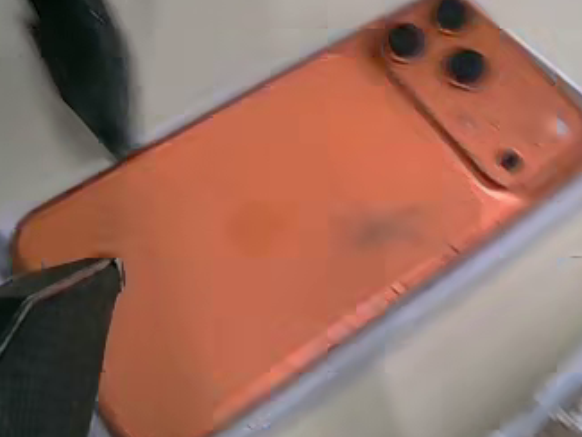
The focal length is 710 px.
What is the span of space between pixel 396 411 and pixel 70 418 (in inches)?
4.72

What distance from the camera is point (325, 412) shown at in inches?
7.30

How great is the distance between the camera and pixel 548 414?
17.5 centimetres

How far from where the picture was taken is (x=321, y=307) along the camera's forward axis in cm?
18.6

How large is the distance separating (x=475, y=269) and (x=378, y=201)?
3.6cm

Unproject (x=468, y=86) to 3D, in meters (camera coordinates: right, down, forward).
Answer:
(0.055, -0.041, 0.219)

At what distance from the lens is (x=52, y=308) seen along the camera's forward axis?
0.079 metres

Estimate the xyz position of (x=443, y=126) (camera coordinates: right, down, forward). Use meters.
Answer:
(0.046, -0.028, 0.214)

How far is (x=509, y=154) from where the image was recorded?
210mm

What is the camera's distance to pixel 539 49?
255 mm

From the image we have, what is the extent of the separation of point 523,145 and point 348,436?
0.100m

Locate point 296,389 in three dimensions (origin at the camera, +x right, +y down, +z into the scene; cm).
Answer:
(0.2, 4.5, 18.7)

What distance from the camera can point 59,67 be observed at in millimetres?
184

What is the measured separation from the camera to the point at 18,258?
0.193 m

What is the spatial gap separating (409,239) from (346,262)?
0.019 meters

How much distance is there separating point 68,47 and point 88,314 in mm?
112

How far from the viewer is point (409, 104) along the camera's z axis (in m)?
0.220

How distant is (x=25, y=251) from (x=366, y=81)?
11.4 centimetres
